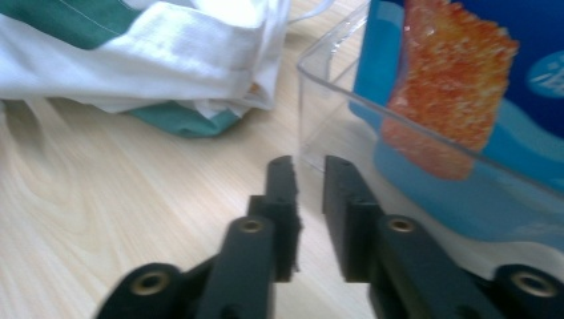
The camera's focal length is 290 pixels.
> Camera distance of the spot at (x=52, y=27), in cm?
16.1 centimeters
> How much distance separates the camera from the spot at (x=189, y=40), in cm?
15.4 centimeters
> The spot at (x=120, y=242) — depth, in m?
0.174 meters
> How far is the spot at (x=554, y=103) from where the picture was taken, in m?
0.099 meters
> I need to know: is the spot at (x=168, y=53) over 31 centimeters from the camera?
No
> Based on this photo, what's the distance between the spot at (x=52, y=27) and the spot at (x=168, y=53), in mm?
69 millimeters
